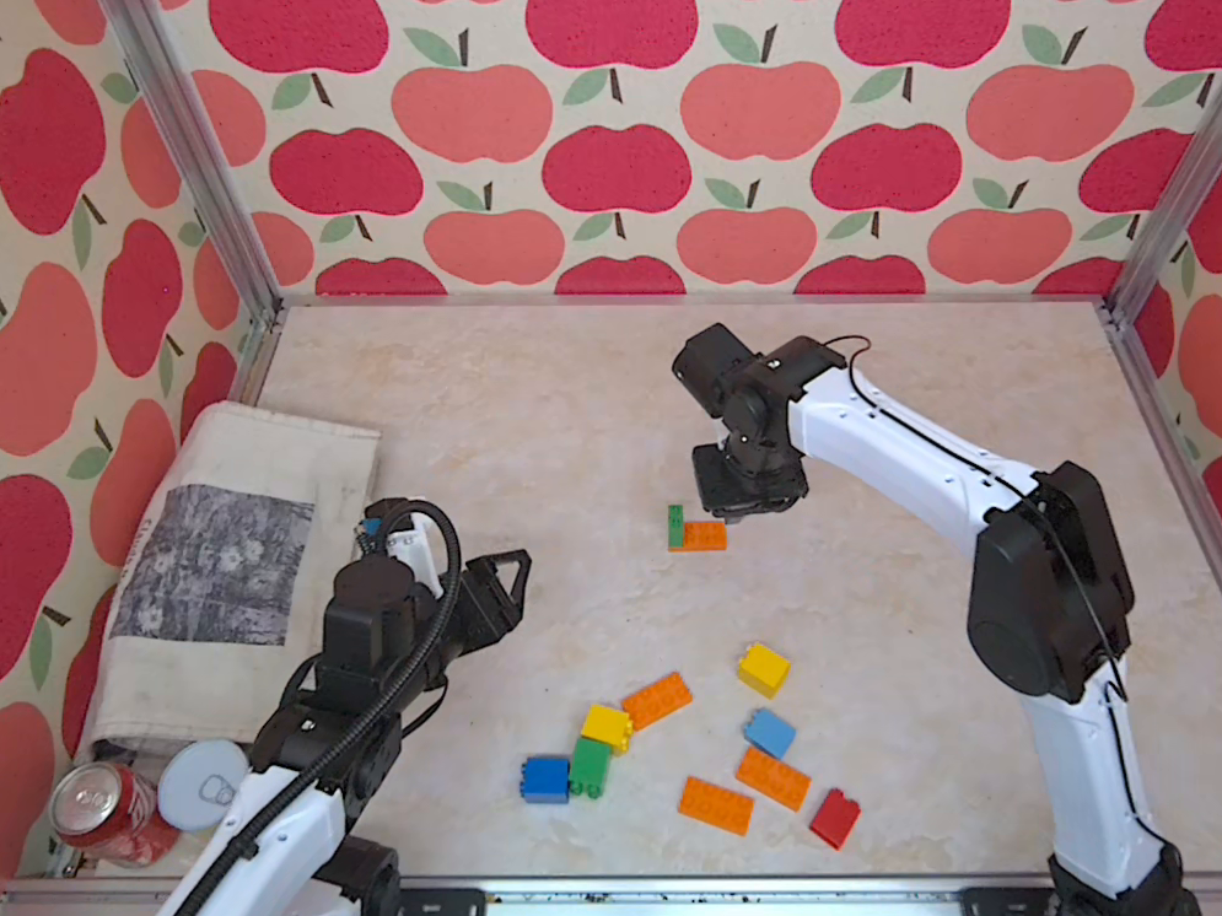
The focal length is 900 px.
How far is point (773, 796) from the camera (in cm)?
82.7
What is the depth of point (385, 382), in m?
1.159
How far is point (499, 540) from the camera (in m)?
1.007
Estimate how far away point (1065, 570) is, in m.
0.576
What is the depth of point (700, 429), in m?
1.106
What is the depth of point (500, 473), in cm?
106.7
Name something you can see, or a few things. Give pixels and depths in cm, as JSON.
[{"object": "orange lego plate", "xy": [760, 771], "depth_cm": 83.4}, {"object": "blue lego brick", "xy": [543, 781], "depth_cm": 81.3}, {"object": "yellow lego brick", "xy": [602, 722], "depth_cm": 84.7}, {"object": "orange lego plate", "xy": [663, 700], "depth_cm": 88.0}, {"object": "orange lego plate bottom", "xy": [719, 809], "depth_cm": 81.2}, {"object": "red lego brick", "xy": [833, 823], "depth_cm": 80.4}]
